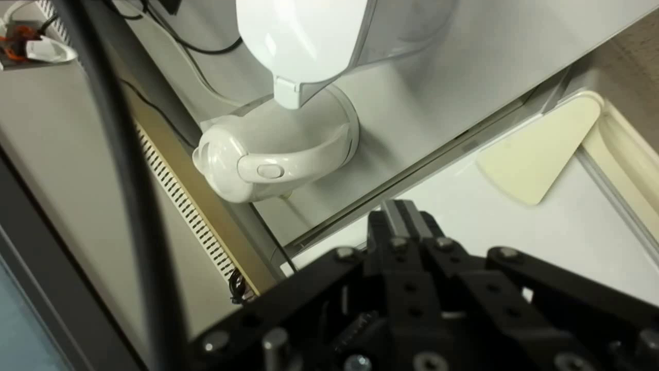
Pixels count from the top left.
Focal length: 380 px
The range from the camera to the white kettle seen at [288, 149] is 0.503 meters.
In camera coordinates, the surface at [417, 290] has a depth of 0.096 meters.
A string stretched from the surface at [157, 16] to the white kettle seen at [288, 149] would measure 0.532 meters.
From the lens, the surface at [631, 140] is about 0.349 meters away.
